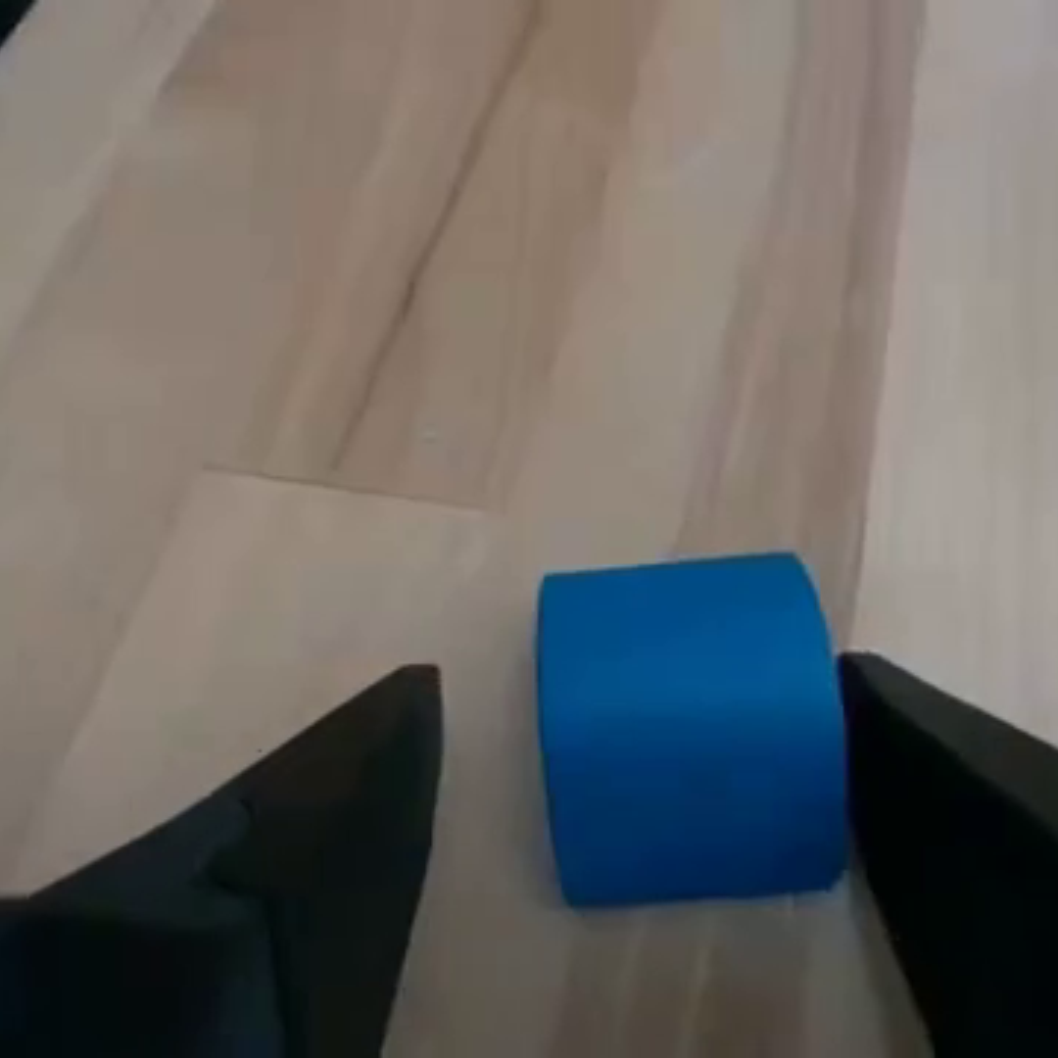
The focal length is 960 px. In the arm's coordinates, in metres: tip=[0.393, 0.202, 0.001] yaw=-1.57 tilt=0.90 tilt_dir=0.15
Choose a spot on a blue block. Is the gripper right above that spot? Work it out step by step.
Blue block: at (683, 721)
Where the gripper would land: (638, 697)
Offset right in the image ≈ 0.006 m
Offset up in the image ≈ -0.009 m
Image right, in the arm's axes = (cos(yaw), sin(yaw)) = (cos(-1.57), sin(-1.57)) = (0.001, -1.000)
Image up, in the arm's axes = (-sin(yaw), cos(yaw)) = (1.000, 0.001)
Move = offset right × image right + offset up × image up = 0.006 × (0.001, -1.000) + (-0.009) × (1.000, 0.001) = (-0.009, -0.006) m
New position = tip + move = (0.393, 0.202) + (-0.009, -0.006) = (0.384, 0.196) m
Distance to move = √((-0.009)² + (-0.006)²) = 0.011 m
Lined up (within 0.02 m)? 0.011 < 0.02, so yes
